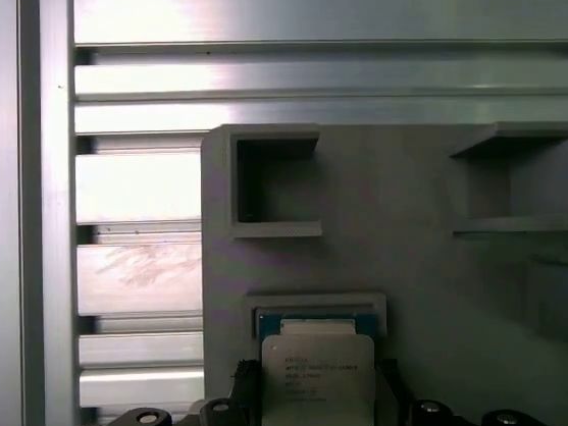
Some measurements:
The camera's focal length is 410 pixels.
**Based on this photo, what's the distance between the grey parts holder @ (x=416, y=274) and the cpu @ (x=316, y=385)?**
2.5 inches

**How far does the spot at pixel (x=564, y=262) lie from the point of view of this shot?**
6.9 inches

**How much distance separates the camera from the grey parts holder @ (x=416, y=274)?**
6.9 inches

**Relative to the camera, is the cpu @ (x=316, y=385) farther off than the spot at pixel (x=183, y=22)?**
no

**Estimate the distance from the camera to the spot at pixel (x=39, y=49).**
7.1 inches

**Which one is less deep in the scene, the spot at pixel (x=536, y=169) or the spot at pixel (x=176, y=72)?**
the spot at pixel (x=536, y=169)

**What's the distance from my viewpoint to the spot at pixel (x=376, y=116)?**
7.2 inches

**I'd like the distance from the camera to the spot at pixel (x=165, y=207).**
7.1 inches

